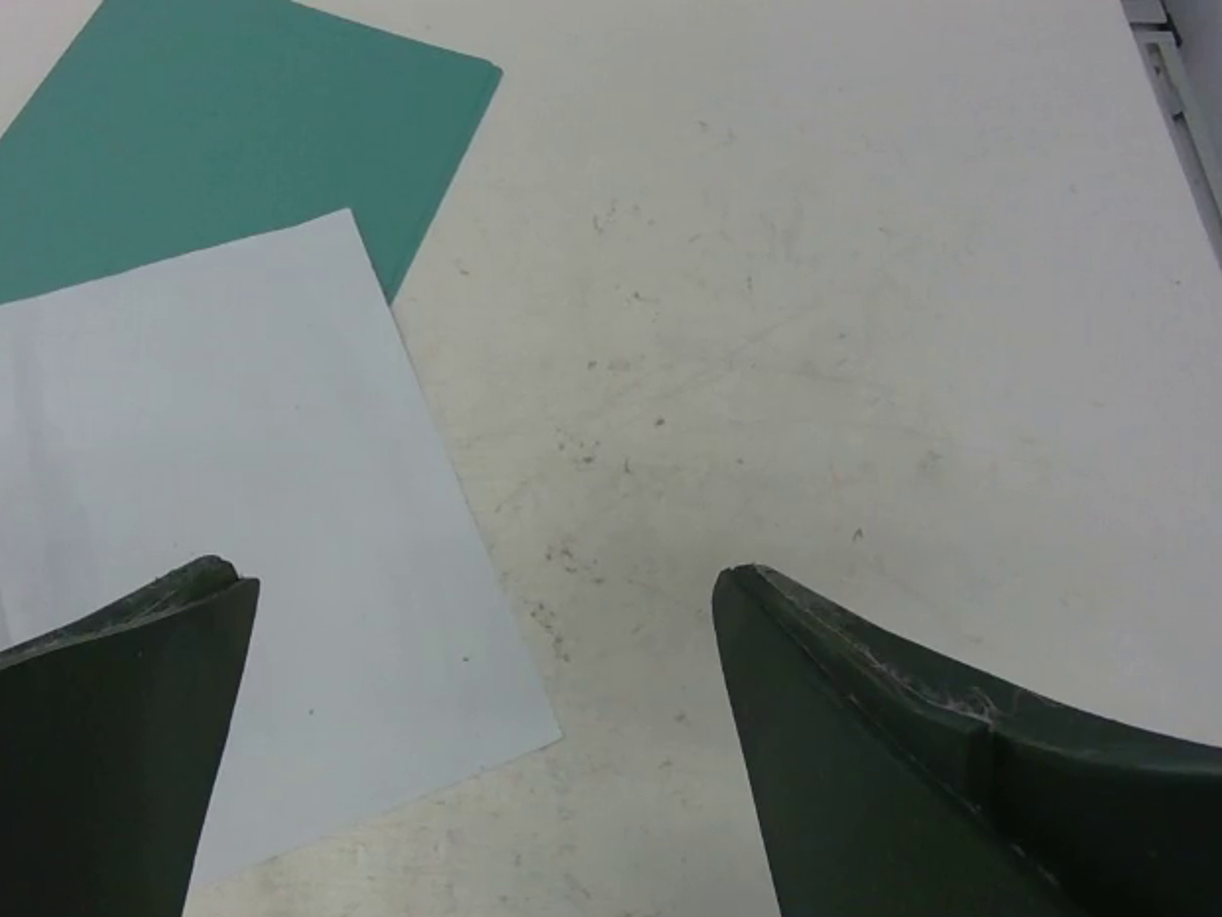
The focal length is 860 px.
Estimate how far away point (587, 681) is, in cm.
37.2
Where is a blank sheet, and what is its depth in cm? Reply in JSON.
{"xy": [197, 408], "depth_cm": 42.5}
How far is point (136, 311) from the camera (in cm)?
44.6
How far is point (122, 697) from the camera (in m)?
0.10
